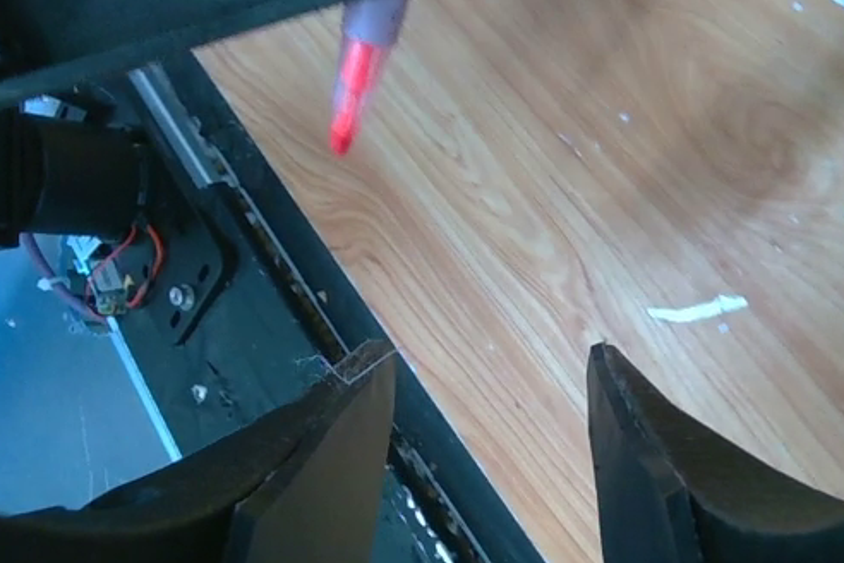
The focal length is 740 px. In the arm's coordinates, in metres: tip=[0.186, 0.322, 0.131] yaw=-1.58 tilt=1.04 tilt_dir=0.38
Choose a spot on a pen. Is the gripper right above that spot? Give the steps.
Pen: pixel (367, 43)
Spot straight below the gripper: (696, 343)
Error right in the image ≈ -0.008 m
Error up in the image ≈ 0.059 m
Image right, in the arm's axes = (cos(yaw), sin(yaw)) = (cos(-1.58), sin(-1.58)) = (-0.009, -1.000)
Image up, in the arm's axes = (-sin(yaw), cos(yaw)) = (1.000, -0.009)
Move = error right × image right + error up × image up = -0.008 × (-0.009, -1.000) + 0.059 × (1.000, -0.009) = (0.059, 0.007) m
Goal = tip + move = (0.186, 0.322) + (0.059, 0.007) = (0.245, 0.329) m
Length of the move = √(0.059² + 0.007²) = 0.059 m
Lined up (within 0.02 m)? 0.059 ≥ 0.02, so no
